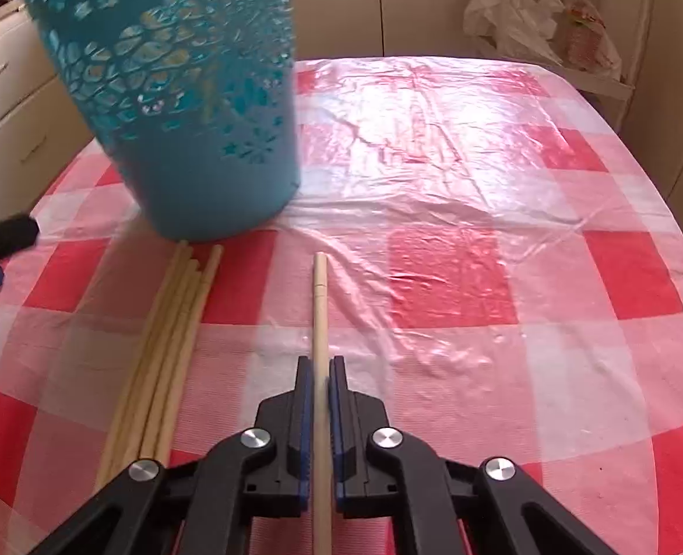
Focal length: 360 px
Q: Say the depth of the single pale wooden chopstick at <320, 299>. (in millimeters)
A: Roughly 152 millimeters from the viewpoint.
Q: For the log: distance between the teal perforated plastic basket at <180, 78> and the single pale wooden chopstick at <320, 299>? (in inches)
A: roughly 4.2 inches
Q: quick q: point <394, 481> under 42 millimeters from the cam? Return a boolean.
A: false
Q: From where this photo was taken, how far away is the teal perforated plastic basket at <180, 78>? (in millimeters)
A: About 107 millimeters.
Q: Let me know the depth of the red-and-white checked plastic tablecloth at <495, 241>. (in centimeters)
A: Somewhere near 16.6 centimeters.
